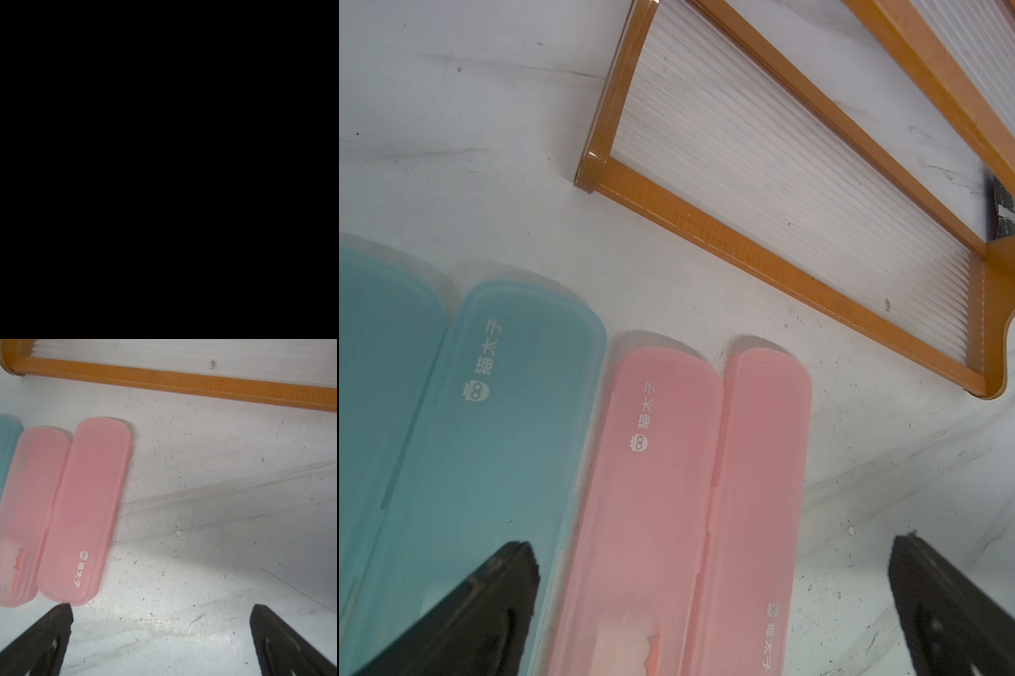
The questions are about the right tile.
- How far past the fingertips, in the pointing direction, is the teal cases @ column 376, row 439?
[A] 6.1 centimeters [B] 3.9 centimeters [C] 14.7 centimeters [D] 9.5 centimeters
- A
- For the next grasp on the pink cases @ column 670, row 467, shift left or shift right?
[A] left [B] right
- A
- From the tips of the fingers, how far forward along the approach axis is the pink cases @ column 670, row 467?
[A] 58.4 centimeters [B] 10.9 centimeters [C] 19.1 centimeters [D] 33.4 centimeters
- B
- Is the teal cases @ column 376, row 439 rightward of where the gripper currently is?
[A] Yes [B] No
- B
